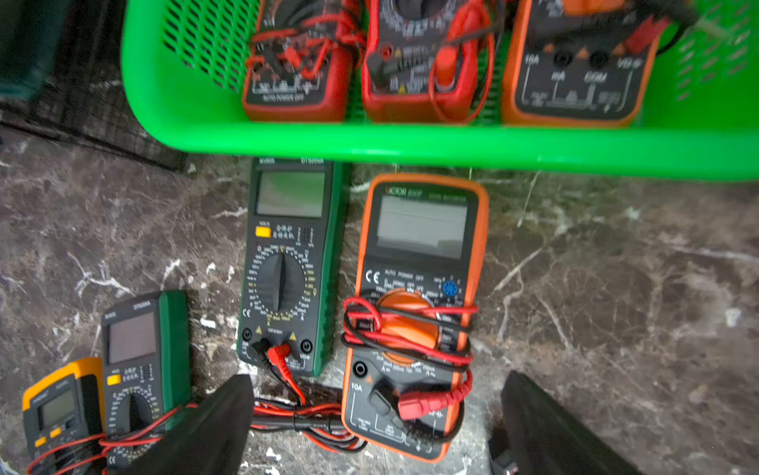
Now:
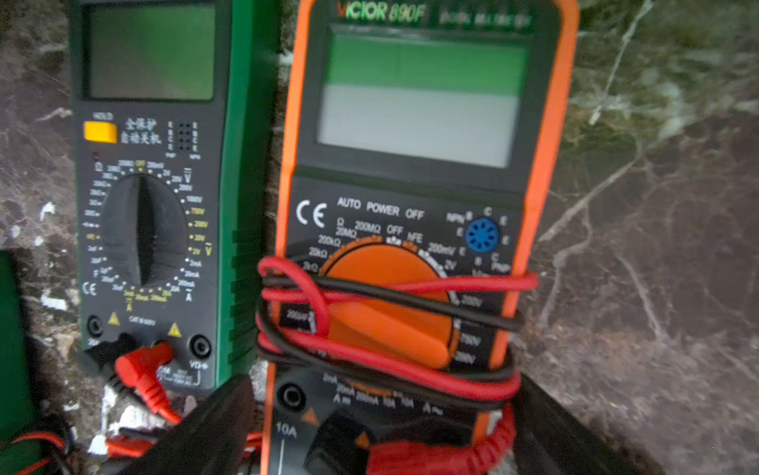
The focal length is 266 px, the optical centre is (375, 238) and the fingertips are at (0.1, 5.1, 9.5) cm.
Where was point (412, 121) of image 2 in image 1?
[418, 236]
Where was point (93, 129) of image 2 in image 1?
[259, 230]
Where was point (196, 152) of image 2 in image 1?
[311, 243]
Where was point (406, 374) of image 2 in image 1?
[419, 351]
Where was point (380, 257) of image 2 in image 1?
[404, 297]
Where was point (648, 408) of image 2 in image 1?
[567, 392]
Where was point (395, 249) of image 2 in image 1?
[411, 294]
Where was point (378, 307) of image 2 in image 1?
[404, 320]
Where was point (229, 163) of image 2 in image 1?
[327, 249]
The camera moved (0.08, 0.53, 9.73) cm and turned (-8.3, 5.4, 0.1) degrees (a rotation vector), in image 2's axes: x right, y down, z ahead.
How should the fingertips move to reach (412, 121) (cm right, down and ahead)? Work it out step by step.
Match in image 1: (418, 236)
Lens distortion: small, but non-square pixels can throw off triangulation
Depth ≈ 7.5 cm
Right of the camera ≈ 1.0 cm
Down from the camera ≈ -3.1 cm
Offset = (right, down, depth) − fingertips = (1.0, -3.1, 7.5) − (0.1, 5.1, 9.5) = (0.9, -8.2, -2.0) cm
Between the fingers? no
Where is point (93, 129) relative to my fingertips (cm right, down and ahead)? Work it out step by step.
Match in image 1: (259, 230)
Lens distortion: small
Without the rotation = (259, 230) rotated by (8.3, -5.4, -0.1) degrees = (226, 190)
Parallax in x = 226 − 93 = 133 px
Pixels from centre = 226 − 375 = -149 px
Depth = (focal length × move right − pixels from centre × move ahead) ÷ parallax = (266 × 0.08 − (-149) × 9.73) ÷ 133 = (21.28 − (-1449.77)) ÷ 133 = 1471.05 ÷ 133 = 11.1 cm
Right of the camera ≈ -11.8 cm
Down from the camera ≈ -4.2 cm
Offset = (right, down, depth) − fingertips = (-11.8, -4.2, 11.1) − (0.1, 5.1, 9.5) = (-11.9, -9.3, 1.6) cm
Between the fingers? no
